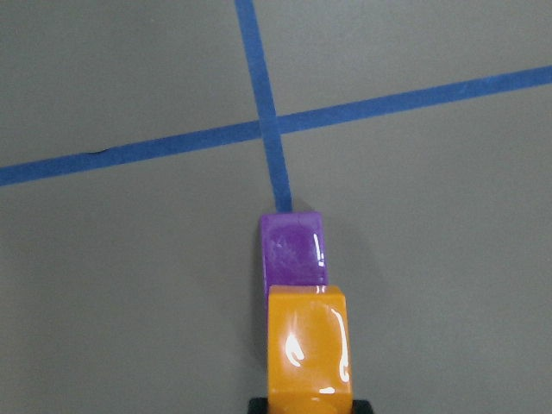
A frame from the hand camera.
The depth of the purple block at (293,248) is 7.9 in.
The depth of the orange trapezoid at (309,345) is 6.2 in.
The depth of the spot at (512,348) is 8.9 in.
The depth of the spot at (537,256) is 8.8 in.
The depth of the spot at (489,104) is 8.7 in.
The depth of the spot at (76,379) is 8.8 in.
